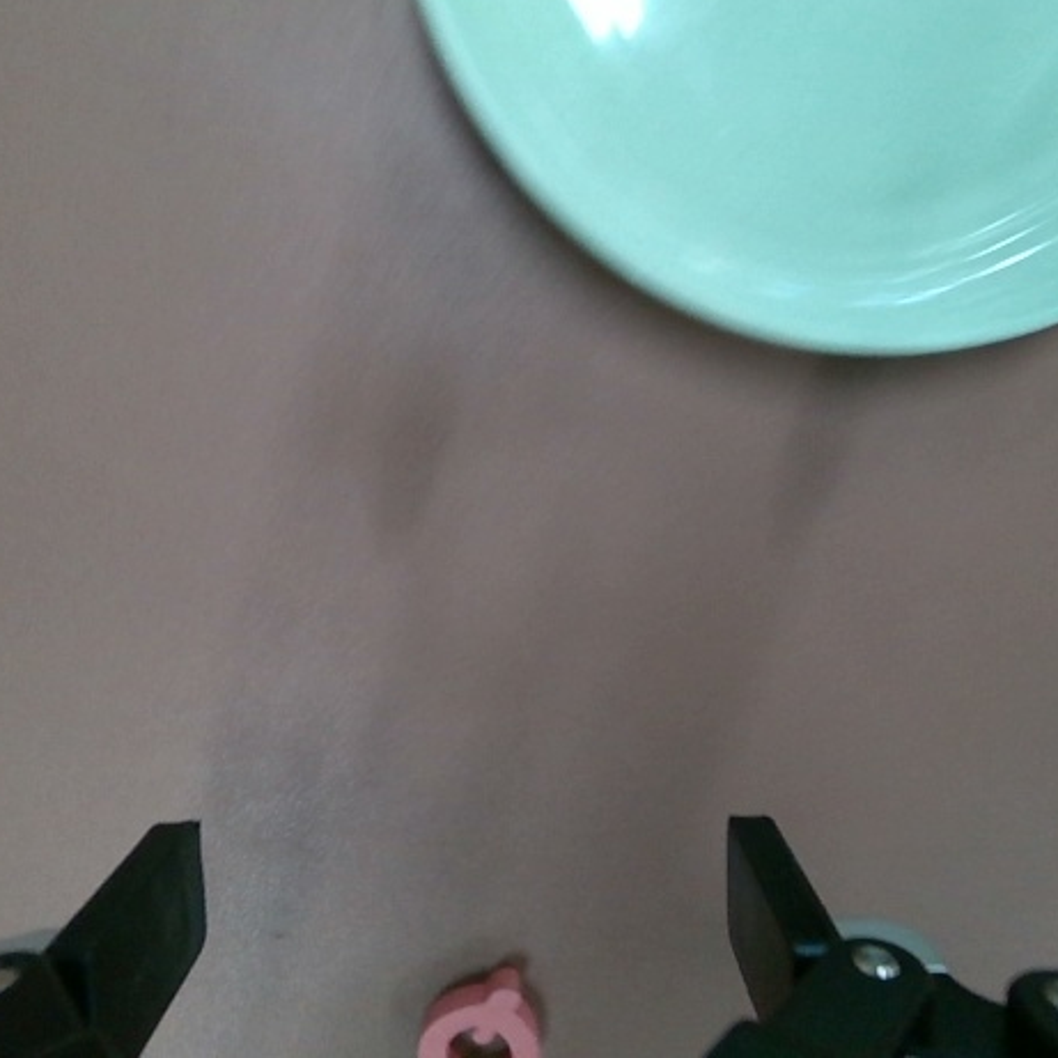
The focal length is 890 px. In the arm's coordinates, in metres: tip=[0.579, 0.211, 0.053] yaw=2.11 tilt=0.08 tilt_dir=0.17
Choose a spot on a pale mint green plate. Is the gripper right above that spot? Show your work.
Pale mint green plate: at (836, 152)
Where the gripper would land: (485, 704)
Offset right in the image ≈ 0.080 m
Offset up in the image ≈ 0.129 m
Image right, in the arm's axes = (cos(yaw), sin(yaw)) = (cos(2.11), sin(2.11)) = (-0.513, 0.858)
Image up, in the arm's axes = (-sin(yaw), cos(yaw)) = (-0.858, -0.513)
Move = offset right × image right + offset up × image up = 0.080 × (-0.513, 0.858) + 0.129 × (-0.858, -0.513) = (-0.152, 0.002) m
New position = tip + move = (0.579, 0.211) + (-0.152, 0.002) = (0.427, 0.213) m
Length of the move = √((-0.152)² + 0.002²) = 0.152 m
Lined up (within 0.02 m)? 0.152 ≥ 0.02, so no
